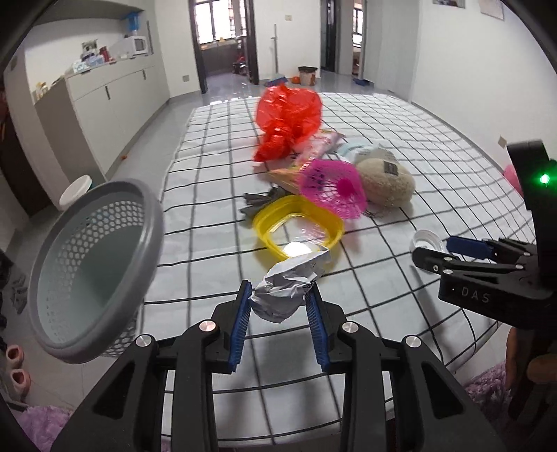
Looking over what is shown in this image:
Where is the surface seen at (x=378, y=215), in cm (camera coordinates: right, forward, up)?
(11.0, 21.7, 1.9)

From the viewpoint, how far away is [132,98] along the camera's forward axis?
4.221ft

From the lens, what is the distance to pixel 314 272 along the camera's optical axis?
11.0 centimetres

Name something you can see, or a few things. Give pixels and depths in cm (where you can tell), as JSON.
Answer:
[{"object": "yellow lid", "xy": [298, 231], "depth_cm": 20.6}, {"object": "pink shuttlecock", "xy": [331, 190], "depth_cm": 23.1}, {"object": "plush pouch", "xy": [386, 183], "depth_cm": 19.9}, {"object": "red bag", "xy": [289, 118], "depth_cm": 26.8}, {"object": "checked sheet", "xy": [216, 195], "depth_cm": 24.4}, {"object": "basket", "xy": [94, 268]}]

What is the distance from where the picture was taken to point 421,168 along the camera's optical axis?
0.281 meters

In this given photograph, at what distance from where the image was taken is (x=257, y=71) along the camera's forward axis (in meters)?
2.342

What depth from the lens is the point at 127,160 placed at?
4.210ft

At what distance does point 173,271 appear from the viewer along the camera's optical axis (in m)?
0.179

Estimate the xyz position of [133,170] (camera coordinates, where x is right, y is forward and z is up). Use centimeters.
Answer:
(-100.1, 117.3, 42.8)

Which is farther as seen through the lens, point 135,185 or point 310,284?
point 135,185

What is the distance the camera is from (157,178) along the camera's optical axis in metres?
1.083

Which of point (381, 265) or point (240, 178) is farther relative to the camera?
point (240, 178)

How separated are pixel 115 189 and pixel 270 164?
0.800 ft

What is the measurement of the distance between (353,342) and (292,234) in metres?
0.142

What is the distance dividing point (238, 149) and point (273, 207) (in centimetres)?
16.3

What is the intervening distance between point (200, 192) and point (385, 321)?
0.241 meters

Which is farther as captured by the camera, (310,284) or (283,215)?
(283,215)

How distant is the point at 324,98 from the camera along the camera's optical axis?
1.661 feet
